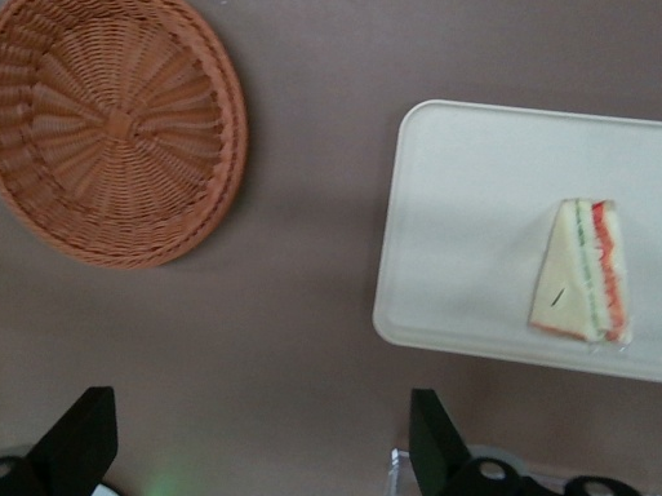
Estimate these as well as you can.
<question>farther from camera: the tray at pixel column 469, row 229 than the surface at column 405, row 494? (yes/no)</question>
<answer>no</answer>
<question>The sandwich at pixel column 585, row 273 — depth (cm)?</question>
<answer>52.5</answer>
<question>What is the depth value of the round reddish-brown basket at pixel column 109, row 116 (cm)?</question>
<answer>51.6</answer>
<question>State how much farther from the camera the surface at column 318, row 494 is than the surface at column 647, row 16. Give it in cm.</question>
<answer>19.1</answer>
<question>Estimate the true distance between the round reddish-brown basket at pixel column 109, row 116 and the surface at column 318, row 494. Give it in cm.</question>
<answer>52.4</answer>
